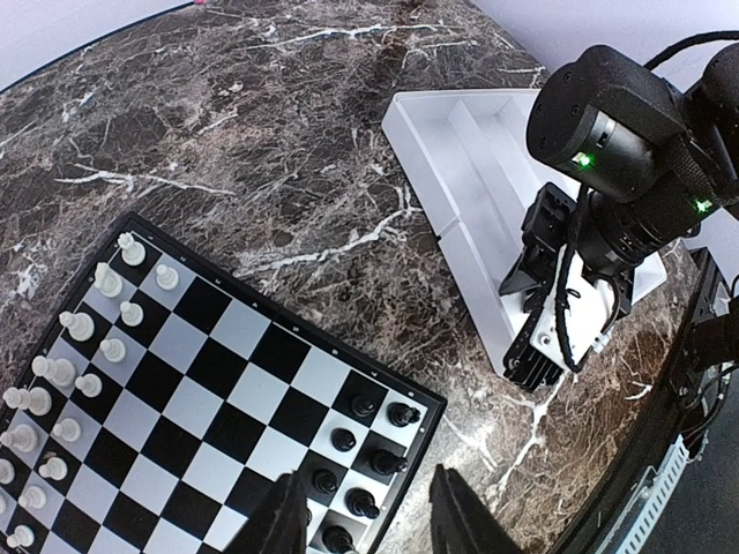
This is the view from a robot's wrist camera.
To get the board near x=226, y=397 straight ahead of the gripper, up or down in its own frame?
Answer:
To aim directly at the board near x=226, y=397, the end effector must shift, in its own frame, down.
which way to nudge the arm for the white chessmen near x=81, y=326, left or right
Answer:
The white chessmen near x=81, y=326? left.
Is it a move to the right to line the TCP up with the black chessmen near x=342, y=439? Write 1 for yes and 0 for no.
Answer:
0
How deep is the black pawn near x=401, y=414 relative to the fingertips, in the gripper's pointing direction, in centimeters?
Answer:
13.4 cm from the fingertips.
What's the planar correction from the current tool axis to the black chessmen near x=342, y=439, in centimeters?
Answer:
The sideways and vertical offset from the gripper's axis to the black chessmen near x=342, y=439 is 1.5 cm to the left and 10.9 cm down.
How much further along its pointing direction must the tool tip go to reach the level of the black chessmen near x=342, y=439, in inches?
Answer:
4.7 in more.
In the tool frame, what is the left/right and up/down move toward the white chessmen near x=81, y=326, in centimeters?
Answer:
Move the gripper 19.0 cm to the left and 3.1 cm down.
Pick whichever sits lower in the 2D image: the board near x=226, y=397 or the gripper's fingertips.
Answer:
In the 2D image, the gripper's fingertips appear lower than the board near x=226, y=397.
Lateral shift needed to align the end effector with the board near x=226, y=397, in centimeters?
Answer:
It's 9.1 cm to the left.
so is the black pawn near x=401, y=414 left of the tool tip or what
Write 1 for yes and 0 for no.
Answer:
0
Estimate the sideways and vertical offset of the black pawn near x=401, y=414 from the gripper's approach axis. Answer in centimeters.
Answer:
The sideways and vertical offset from the gripper's axis to the black pawn near x=401, y=414 is 2.4 cm to the right and 10.0 cm down.
